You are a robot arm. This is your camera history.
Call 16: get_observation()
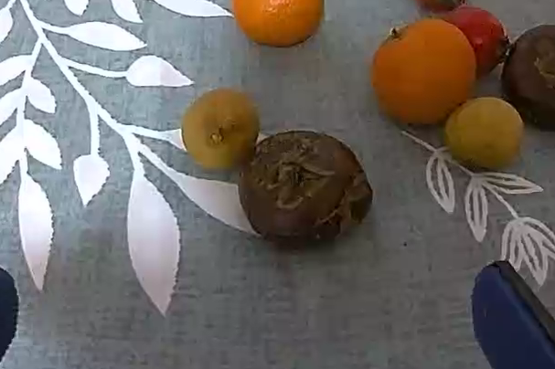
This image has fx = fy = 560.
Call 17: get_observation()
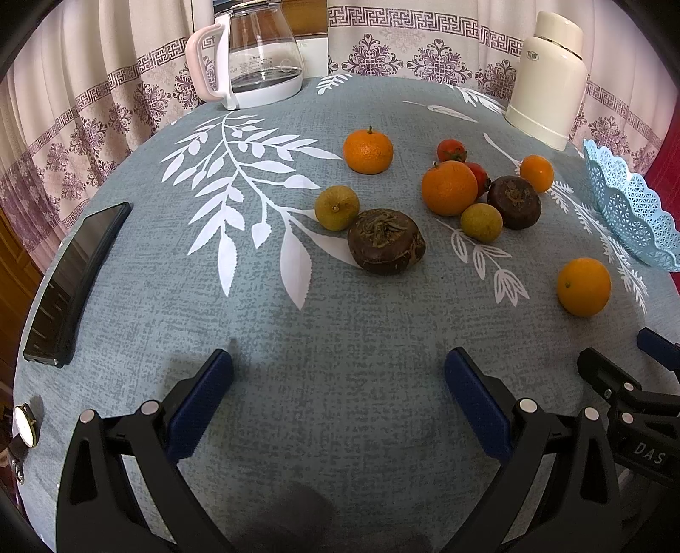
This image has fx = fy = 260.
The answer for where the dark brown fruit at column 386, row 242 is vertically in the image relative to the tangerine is down.
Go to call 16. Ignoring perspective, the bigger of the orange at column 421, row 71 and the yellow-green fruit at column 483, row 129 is the orange.
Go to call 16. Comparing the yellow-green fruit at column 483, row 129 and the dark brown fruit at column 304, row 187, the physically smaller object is the yellow-green fruit.
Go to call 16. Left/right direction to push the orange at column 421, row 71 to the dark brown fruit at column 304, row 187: left.
